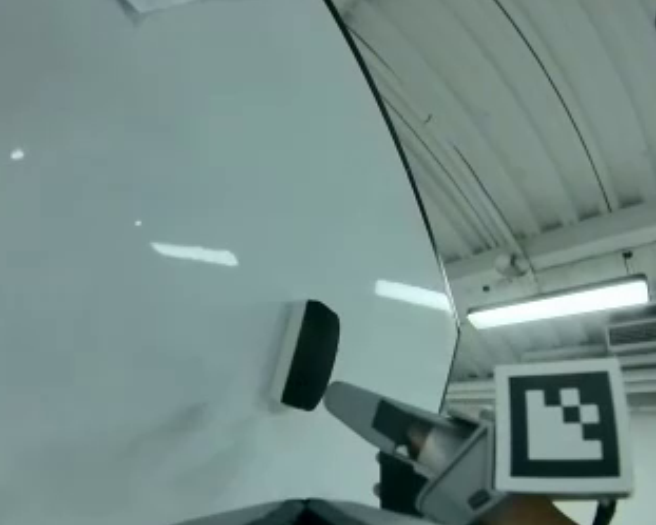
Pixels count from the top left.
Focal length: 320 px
point (x=313, y=346) vs point (x=570, y=239) nearer camera = Point (x=313, y=346).
point (x=414, y=64) to point (x=579, y=376) depth separation = 130 centimetres.
distance from point (x=167, y=403) to point (x=414, y=64) = 168 centimetres.
distance from point (x=313, y=346) to point (x=570, y=239) = 178 centimetres.
